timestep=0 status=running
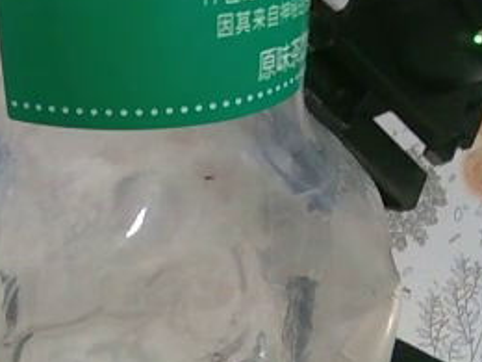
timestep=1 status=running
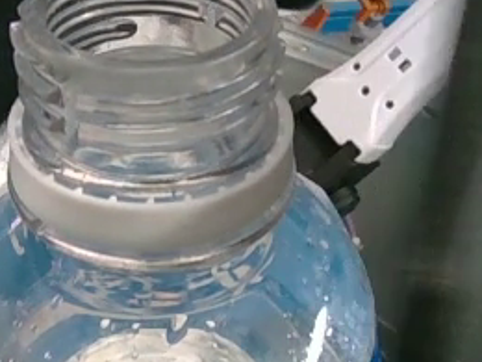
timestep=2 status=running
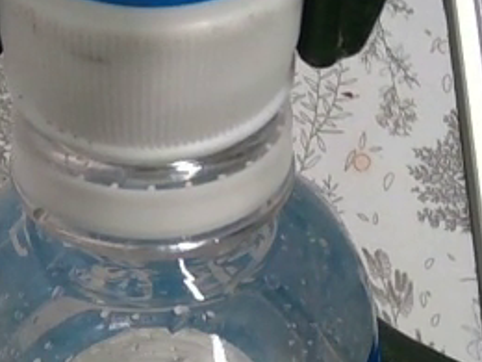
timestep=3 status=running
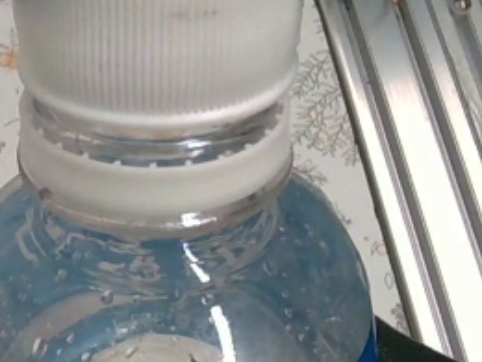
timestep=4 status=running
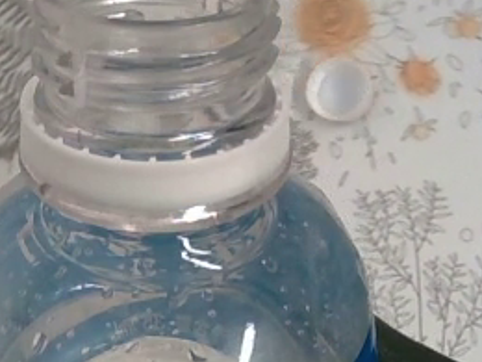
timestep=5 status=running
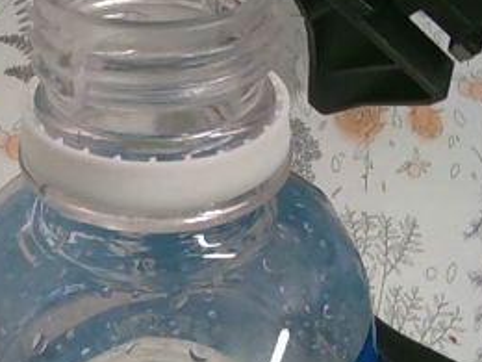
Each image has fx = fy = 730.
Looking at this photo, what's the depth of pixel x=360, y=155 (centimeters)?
40.1
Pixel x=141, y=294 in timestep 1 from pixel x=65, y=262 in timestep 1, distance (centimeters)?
1.0
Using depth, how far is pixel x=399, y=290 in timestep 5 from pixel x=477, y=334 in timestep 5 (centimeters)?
4.6
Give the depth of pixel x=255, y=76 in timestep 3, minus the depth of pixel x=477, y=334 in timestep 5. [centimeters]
-32.0
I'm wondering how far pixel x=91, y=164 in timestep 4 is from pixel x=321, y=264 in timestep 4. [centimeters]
3.6
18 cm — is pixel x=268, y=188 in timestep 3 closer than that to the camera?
Yes.
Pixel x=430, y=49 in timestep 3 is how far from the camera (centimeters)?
43.4
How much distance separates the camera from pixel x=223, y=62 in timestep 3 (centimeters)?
6.7
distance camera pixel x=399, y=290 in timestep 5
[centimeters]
38.5
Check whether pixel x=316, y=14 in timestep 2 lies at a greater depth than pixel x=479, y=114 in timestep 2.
No.
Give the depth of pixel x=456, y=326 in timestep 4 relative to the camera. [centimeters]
35.7
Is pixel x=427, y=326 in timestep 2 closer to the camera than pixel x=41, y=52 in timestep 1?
No.
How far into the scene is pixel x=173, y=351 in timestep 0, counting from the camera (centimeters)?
7.6
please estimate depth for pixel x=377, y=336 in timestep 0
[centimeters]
8.8
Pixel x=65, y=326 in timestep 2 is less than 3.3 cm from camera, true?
No.
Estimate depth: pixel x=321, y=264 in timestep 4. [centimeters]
9.4
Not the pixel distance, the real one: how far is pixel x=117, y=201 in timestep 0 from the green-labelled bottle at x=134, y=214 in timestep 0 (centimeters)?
0.2
